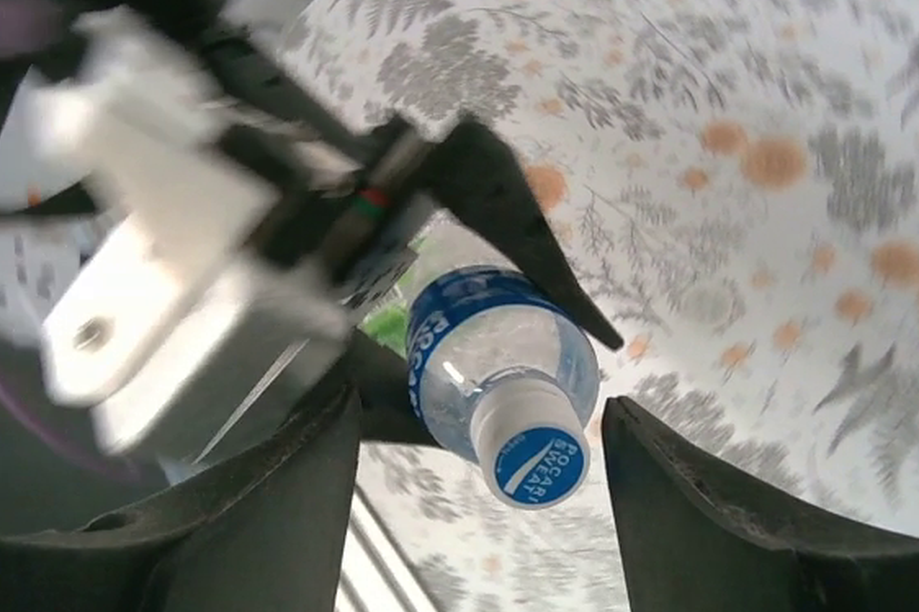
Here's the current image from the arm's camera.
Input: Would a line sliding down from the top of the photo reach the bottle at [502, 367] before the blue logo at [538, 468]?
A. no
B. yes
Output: B
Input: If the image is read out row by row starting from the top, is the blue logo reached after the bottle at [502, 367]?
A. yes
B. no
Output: A
